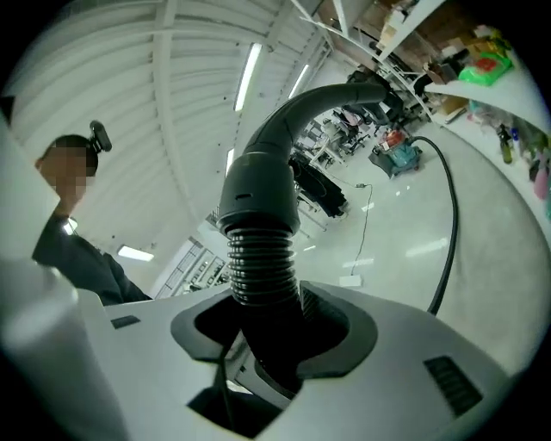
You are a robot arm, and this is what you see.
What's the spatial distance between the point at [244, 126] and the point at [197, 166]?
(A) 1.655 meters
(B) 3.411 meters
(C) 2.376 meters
(A) 1.655 meters
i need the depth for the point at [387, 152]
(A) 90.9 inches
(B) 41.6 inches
(B) 41.6 inches
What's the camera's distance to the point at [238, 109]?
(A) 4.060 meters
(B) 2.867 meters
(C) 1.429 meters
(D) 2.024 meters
(D) 2.024 meters
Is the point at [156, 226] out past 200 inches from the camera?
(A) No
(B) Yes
(A) No
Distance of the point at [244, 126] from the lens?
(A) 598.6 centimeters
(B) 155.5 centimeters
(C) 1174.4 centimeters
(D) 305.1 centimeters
(D) 305.1 centimeters
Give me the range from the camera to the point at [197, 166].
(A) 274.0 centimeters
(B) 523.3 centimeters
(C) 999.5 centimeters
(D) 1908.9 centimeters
(A) 274.0 centimeters
